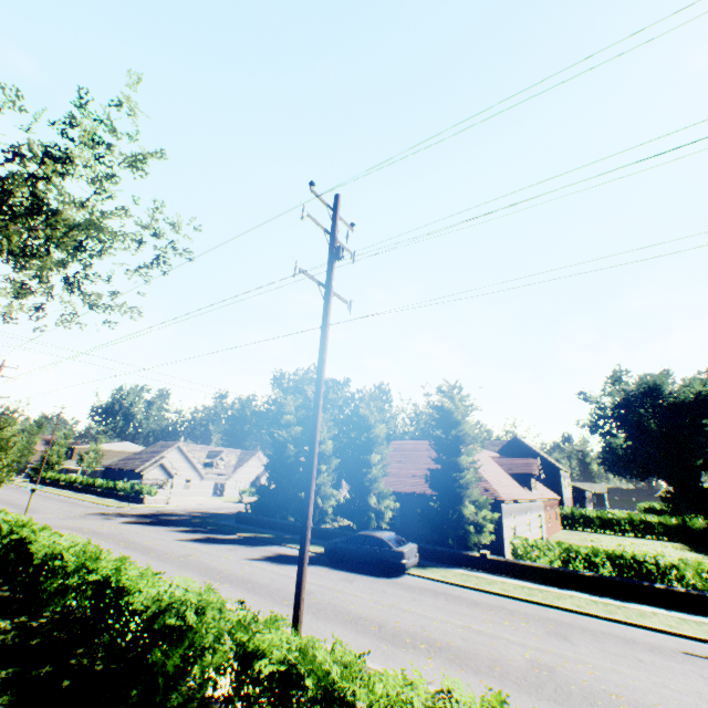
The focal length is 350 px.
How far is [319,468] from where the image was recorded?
27.8 metres

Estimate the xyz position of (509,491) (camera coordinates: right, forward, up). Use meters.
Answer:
(11.09, 25.27, -9.83)

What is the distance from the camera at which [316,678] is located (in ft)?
16.0

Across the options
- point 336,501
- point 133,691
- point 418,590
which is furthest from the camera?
point 336,501

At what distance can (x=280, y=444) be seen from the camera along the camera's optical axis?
30.3 m

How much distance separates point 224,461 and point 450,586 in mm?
51026

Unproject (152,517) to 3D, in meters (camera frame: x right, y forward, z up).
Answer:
(-17.00, 29.81, -13.74)

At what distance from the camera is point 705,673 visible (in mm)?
9117

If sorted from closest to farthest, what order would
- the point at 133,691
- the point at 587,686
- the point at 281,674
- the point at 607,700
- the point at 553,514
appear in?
the point at 281,674 < the point at 133,691 < the point at 607,700 < the point at 587,686 < the point at 553,514

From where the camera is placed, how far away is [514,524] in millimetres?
24062

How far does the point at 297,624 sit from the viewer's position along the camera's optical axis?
694 centimetres

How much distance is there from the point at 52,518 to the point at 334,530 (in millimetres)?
21089

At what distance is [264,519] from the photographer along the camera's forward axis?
2769 cm

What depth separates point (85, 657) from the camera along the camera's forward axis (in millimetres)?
7953

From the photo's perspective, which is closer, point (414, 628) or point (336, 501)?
point (414, 628)

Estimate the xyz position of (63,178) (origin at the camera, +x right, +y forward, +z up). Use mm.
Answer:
(-13080, 15945, 7898)

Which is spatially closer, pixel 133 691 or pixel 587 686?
pixel 133 691

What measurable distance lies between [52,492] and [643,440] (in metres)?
95.9

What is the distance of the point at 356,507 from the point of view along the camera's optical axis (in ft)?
77.8

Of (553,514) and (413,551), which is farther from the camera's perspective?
(553,514)

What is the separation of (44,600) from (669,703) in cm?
1554

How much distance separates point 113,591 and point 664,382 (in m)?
83.9

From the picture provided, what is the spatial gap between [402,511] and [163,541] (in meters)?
15.5
